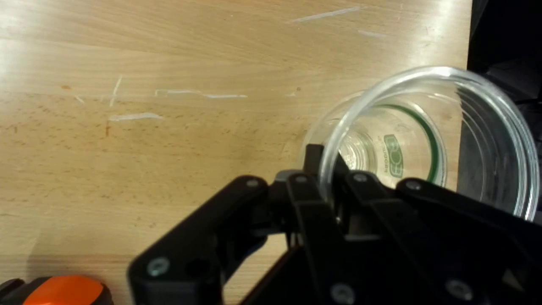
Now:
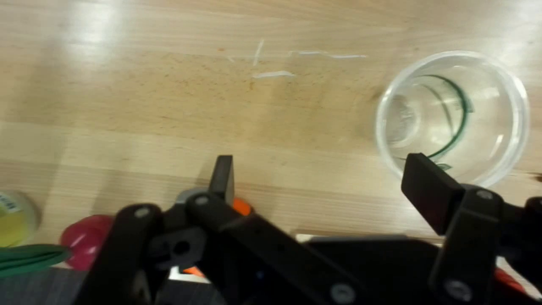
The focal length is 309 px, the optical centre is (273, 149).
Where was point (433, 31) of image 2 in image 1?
[315, 71]
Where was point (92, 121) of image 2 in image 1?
out of view
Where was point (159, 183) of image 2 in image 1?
out of view
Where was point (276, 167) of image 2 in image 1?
[143, 231]
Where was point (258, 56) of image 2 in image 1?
[115, 95]
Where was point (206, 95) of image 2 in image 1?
[45, 143]
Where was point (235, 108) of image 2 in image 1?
[85, 158]
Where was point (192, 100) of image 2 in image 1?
[23, 150]
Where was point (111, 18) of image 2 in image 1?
out of view
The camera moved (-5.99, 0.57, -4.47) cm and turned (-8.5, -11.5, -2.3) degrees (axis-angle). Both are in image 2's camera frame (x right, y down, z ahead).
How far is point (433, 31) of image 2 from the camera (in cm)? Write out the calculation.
Same point in image 1: (315, 71)
Lens distortion: small
Corrected for the turn = (315, 71) rotated by (8.5, 11.5, 2.3) degrees = (389, 18)
Parallax in x = 389 - 433 = -44 px
Pixels from centre = 389 - 273 = 116 px
Depth = (focal length * move right - pixels from centre * move ahead) / parallax = (309 * (-5.99) - 116 * (-4.47)) / (-44) = (-1850.91 - (-518.52)) / (-44) = -1332.39 / (-44) = 30.3 cm
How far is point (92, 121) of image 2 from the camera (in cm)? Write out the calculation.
Same point in image 1: out of view, so can't triangulate
Depth by eye: about 32.7 cm
